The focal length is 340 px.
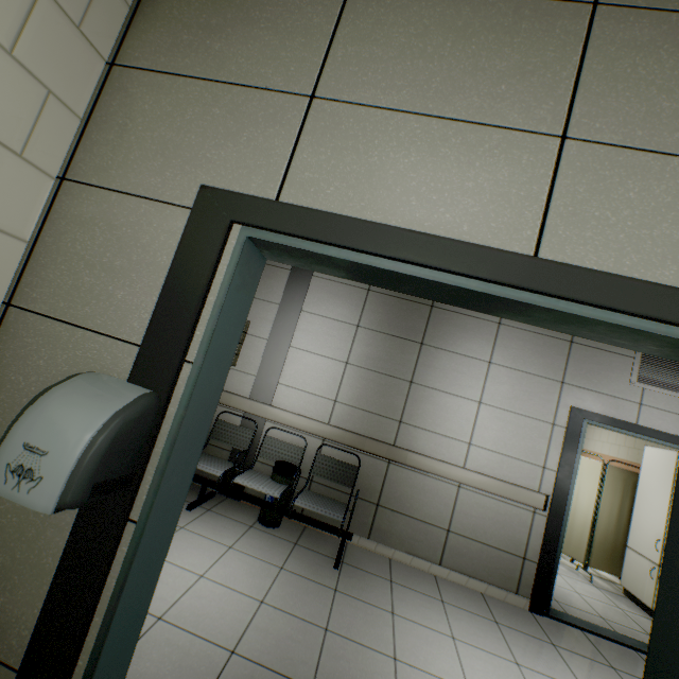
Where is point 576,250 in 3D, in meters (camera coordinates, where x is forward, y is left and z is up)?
(0.97, -0.68, 0.25)

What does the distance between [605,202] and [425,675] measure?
2.95 metres

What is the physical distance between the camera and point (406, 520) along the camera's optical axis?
152 inches

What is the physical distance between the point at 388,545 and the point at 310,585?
1279mm

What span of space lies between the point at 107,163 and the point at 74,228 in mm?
262

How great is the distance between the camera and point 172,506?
1.12 metres

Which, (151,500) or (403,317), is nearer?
(151,500)

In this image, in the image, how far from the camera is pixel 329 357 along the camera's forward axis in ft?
14.0

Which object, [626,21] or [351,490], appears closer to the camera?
[626,21]

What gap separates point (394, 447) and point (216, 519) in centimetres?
204

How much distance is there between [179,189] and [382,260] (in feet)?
2.45

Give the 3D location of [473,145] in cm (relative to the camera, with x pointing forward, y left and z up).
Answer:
(106, -42, 61)

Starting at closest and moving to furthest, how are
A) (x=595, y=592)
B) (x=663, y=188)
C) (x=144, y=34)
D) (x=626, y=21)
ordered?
1. (x=663, y=188)
2. (x=626, y=21)
3. (x=144, y=34)
4. (x=595, y=592)

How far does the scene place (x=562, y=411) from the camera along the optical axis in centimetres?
383

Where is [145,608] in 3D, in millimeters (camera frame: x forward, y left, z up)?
(1128, 643, -894)

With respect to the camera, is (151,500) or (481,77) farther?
(481,77)

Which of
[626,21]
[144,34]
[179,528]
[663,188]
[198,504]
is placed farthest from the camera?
[198,504]

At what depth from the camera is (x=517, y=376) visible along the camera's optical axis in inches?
156

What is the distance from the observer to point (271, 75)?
120 cm

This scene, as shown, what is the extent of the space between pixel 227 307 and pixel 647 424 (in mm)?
4665

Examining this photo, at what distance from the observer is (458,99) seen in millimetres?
1095

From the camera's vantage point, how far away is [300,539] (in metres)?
3.60

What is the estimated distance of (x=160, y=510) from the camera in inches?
41.5
